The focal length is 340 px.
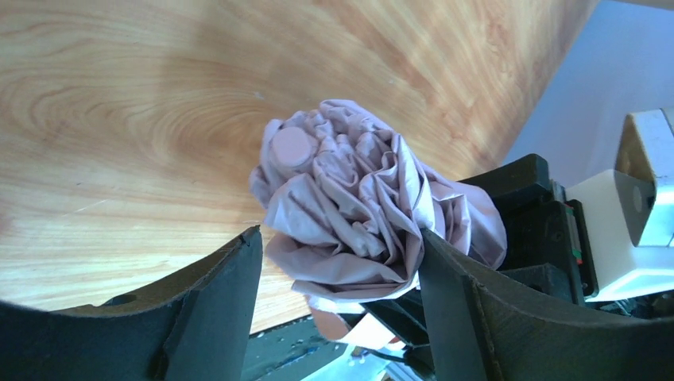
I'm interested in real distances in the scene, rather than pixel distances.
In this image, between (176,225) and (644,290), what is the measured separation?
22.2 centimetres

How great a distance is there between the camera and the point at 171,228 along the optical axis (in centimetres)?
18.9

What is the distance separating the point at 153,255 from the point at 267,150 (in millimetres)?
102

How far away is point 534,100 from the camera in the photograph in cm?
66.8

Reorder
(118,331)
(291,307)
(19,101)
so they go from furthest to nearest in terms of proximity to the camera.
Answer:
(291,307), (19,101), (118,331)

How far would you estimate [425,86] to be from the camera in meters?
0.322

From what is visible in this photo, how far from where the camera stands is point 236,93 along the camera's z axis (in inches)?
7.00

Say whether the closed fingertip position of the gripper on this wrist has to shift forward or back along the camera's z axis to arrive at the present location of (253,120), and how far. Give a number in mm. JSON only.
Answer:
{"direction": "forward", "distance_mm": 45}

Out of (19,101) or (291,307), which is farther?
(291,307)

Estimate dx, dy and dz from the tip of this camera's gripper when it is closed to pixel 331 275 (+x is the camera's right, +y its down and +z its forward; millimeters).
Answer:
(-3, 13, -20)

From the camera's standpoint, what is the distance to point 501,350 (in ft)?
0.232

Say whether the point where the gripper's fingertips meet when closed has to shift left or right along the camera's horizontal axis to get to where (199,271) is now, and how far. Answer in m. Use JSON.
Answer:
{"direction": "left", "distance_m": 0.038}

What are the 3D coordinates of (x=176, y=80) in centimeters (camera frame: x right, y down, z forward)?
(-7.5, -5.1, 15.2)

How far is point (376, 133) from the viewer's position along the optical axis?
0.140 m

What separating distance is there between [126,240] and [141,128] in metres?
0.061

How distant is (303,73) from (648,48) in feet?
2.561

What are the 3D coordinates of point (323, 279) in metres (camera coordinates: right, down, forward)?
(-0.008, 0.032, 0.131)

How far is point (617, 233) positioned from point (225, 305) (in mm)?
154

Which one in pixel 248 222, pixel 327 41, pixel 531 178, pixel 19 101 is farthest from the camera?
pixel 248 222

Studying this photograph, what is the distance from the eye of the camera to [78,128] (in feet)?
0.437

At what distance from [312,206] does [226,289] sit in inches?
1.78

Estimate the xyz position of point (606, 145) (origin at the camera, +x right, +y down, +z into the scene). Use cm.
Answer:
(53.0, -9.7, 68.2)

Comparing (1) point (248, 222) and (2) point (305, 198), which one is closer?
(2) point (305, 198)

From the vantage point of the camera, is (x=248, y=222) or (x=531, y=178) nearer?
(x=531, y=178)

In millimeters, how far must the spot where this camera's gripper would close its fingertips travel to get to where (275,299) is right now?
188

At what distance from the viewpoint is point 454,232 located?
15.1 cm

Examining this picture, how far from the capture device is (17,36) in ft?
0.359
